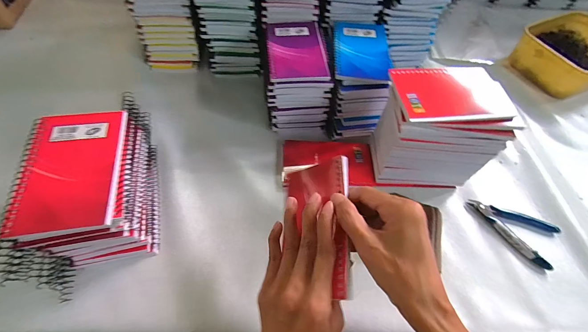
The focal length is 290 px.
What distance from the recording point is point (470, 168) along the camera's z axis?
0.390m

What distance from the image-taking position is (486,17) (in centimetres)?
72.1

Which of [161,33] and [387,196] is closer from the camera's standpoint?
[387,196]

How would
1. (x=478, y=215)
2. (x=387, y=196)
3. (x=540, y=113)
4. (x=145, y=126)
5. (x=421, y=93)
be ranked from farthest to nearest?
(x=540, y=113) → (x=478, y=215) → (x=145, y=126) → (x=421, y=93) → (x=387, y=196)

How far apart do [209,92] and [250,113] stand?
0.091 metres

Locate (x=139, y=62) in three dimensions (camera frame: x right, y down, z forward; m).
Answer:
(-0.292, -0.194, 0.539)

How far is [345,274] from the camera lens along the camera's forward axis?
0.239 metres

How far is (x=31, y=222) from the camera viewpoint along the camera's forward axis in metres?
0.239

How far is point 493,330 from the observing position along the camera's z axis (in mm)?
329

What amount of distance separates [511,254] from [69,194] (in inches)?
20.23

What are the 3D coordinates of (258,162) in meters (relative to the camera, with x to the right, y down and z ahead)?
(-0.054, -0.005, 0.439)

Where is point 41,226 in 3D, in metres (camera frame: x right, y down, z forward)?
(-0.211, 0.050, 0.239)

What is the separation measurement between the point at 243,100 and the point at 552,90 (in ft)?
1.961

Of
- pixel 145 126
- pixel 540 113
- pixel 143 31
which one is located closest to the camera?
pixel 145 126

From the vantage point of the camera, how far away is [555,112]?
0.545 m

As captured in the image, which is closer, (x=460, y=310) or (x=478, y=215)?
(x=460, y=310)

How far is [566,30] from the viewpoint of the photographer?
60.9 cm

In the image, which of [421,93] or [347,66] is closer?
[421,93]

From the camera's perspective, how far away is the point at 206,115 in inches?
19.12

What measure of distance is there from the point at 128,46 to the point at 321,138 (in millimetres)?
421

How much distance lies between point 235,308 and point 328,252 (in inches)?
6.00

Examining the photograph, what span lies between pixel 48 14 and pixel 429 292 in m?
0.840

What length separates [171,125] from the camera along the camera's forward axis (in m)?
0.460
